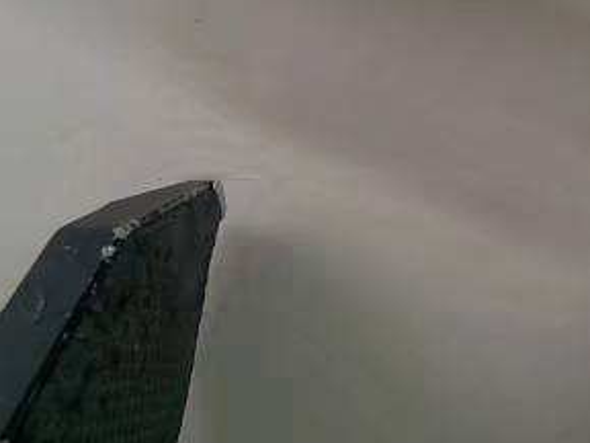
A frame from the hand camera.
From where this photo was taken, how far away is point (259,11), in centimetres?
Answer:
The camera is 13.0 centimetres from point (259,11).
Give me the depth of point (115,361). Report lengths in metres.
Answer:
Around 0.073 metres.
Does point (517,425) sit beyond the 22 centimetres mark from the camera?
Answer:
no
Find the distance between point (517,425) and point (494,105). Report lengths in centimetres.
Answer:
My estimate is 4.9 centimetres.
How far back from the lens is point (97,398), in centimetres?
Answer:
I'd estimate 7.1 centimetres.
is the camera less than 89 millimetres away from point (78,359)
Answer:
yes
